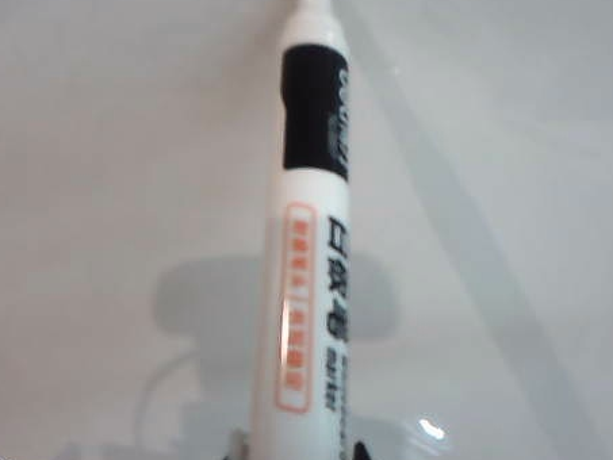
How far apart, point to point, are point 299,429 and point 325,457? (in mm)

6 millimetres or so.

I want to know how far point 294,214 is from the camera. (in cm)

10.7 centimetres from the camera.

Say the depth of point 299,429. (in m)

Maybe 0.092 metres.

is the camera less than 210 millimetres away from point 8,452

no

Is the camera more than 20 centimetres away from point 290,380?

no

